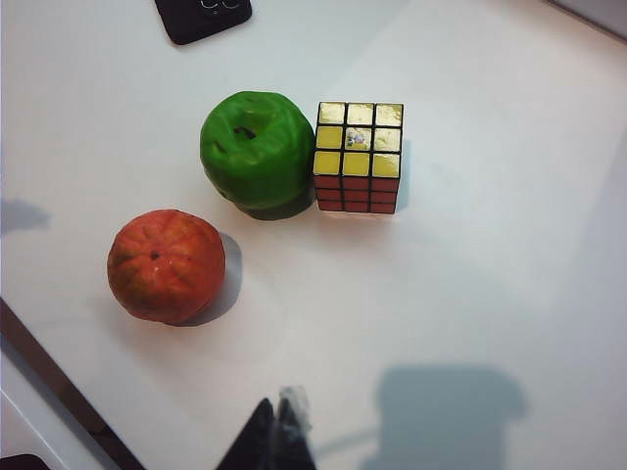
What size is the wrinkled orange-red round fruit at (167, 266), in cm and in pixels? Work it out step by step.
True span ~ 7.0 cm
Edge pixels: (107, 266), (224, 266)
Apparent span = 224 - 107 = 117 px
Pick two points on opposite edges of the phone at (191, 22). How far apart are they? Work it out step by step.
True span ~ 7.3 cm
Edge pixels: (163, 22), (243, 22)
Apparent span = 243 - 163 = 80 px
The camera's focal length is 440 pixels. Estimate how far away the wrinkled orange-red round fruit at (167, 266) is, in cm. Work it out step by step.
Distance = focal length * true span / apparent span = 440 * 7.0 / 117 = 26.3 cm
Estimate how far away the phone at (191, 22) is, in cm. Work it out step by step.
Distance = focal length * true span / apparent span = 440 * 7.3 / 80 = 40.1 cm
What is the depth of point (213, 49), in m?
0.400
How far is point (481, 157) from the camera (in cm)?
34.3
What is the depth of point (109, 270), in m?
0.275
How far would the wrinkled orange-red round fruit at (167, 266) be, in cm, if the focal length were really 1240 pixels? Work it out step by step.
Distance = focal length * true span / apparent span = 1240 * 7.0 / 117 = 74.2 cm
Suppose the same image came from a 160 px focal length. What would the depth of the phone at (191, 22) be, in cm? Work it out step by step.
Distance = focal length * true span / apparent span = 160 * 7.3 / 80 = 14.6 cm
